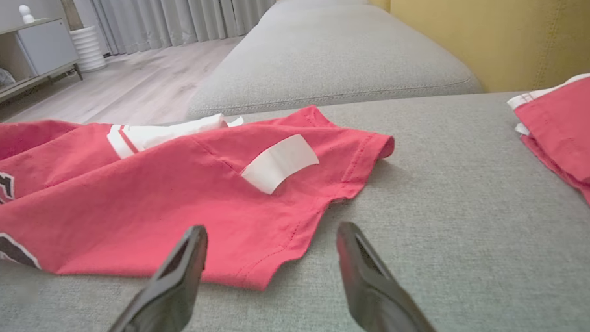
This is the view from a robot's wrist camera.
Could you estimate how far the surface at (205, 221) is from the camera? around 21.4 centimeters
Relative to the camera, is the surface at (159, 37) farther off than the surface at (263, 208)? yes
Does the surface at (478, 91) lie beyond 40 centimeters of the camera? yes
